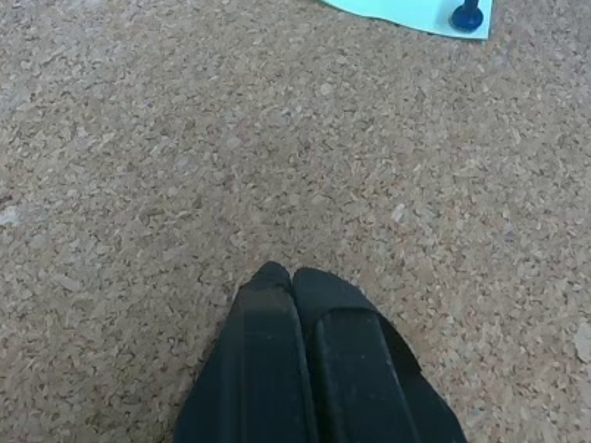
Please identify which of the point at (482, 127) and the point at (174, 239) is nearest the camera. point at (174, 239)
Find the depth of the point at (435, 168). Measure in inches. 5.0
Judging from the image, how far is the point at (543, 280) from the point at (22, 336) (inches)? 3.8
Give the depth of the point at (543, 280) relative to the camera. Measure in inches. 4.5
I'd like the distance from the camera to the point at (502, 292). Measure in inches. 4.4
